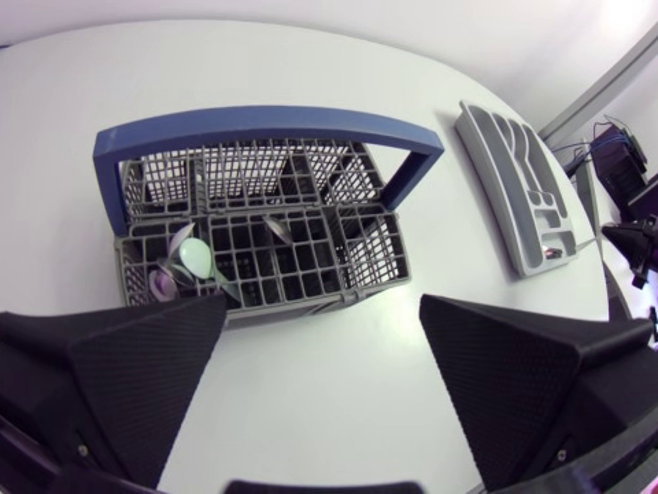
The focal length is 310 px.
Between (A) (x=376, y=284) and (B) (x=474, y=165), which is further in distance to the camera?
(B) (x=474, y=165)

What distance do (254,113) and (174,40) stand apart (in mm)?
475

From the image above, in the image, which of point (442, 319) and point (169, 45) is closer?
point (442, 319)

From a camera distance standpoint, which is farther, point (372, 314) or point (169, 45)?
point (169, 45)

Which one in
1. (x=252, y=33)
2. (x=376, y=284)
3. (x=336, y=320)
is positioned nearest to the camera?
(x=376, y=284)

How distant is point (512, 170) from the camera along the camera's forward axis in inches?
20.76

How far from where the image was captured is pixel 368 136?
15.8cm

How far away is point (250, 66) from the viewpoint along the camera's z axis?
1.454 feet

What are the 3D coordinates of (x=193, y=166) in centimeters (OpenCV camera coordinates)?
(-10.5, -6.1, 22.0)

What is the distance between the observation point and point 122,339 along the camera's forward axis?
0.167ft

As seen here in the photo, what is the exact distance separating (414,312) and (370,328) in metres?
0.068

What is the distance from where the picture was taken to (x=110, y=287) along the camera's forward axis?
10.37 inches

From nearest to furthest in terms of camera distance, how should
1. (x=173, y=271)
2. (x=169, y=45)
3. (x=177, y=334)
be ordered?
(x=177, y=334)
(x=173, y=271)
(x=169, y=45)

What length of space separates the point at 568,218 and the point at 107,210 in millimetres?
802

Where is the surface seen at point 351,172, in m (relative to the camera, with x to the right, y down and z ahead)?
(0.021, -0.068, 0.277)

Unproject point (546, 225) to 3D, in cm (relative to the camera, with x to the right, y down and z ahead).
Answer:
(47.9, -3.7, 56.3)

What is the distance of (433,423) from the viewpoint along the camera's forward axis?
0.331 m

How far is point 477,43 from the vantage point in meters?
0.656

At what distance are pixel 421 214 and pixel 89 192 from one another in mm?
451

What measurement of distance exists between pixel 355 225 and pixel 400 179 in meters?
0.054

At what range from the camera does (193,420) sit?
0.818 feet

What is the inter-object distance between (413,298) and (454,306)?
0.314 m

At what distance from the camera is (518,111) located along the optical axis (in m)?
0.987
